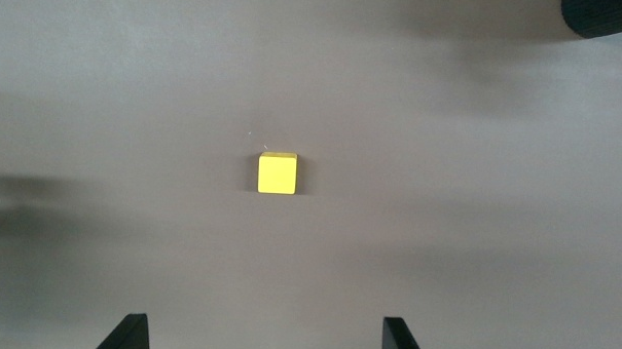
Is the pointing axis of your fingers within 0.02m of the yellow block located at (x=278, y=167)? True or false?
false
Along the approach direction, how far is the yellow block located at (x=278, y=167) past the fingertips?
0.372m
